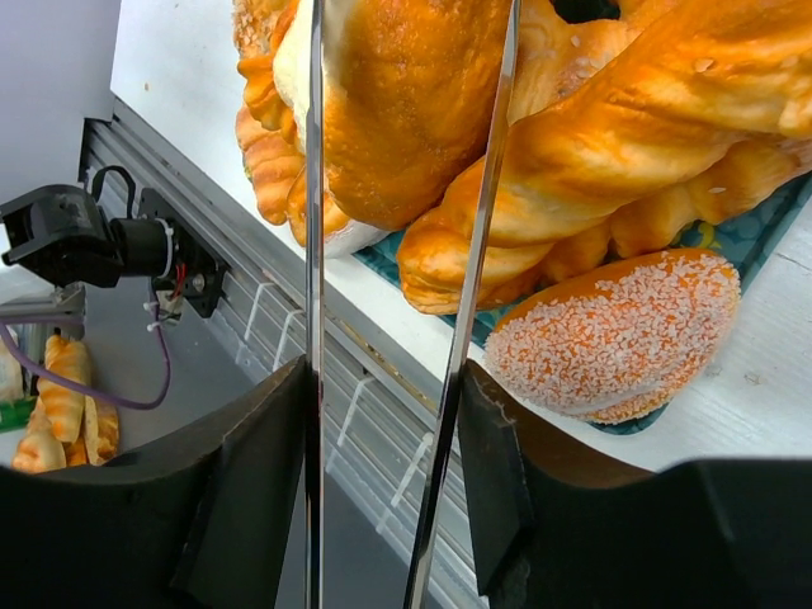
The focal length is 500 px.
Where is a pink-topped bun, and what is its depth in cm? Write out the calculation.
Pixel: (602, 348)
Opposite edges: (593, 271), (648, 413)
Span in pixels = sqrt((648 - 593)**2 + (413 - 271)**2) = 152 px
True span ~ 6.3 cm
Depth = focal length * true span / span in pixels = 500 * 6.3 / 152 = 20.7 cm
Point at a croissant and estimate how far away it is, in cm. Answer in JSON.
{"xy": [689, 94], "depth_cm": 12.4}
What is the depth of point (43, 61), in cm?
63.0
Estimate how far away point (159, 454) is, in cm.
7.5
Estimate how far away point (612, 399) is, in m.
0.20
